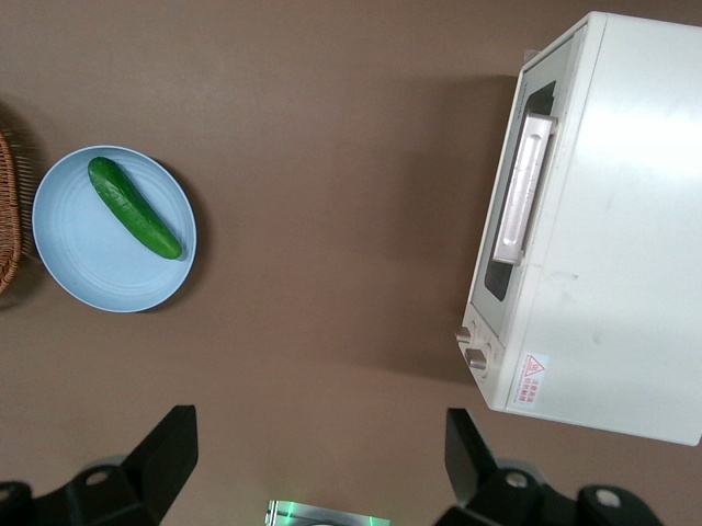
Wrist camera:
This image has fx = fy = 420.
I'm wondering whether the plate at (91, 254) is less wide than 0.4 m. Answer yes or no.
Yes

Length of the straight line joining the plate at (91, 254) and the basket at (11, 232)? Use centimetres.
My estimate is 11.0 cm.

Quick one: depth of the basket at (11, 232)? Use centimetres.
58.0 cm from the camera.

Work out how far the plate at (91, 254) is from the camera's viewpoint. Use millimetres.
It's roughly 590 mm from the lens.

